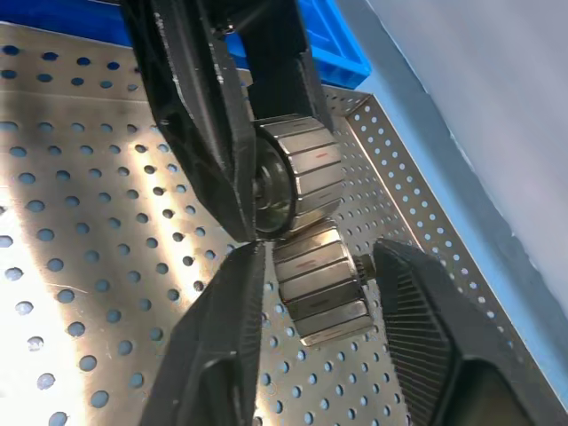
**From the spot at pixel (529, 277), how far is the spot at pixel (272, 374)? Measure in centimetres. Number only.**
48.9

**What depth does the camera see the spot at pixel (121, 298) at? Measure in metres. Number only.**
0.172

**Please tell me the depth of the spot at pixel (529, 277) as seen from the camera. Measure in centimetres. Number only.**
51.8

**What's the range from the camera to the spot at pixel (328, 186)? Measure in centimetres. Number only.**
10.0

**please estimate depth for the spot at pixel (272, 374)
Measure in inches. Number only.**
8.1

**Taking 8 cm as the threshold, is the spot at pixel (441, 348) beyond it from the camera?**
no

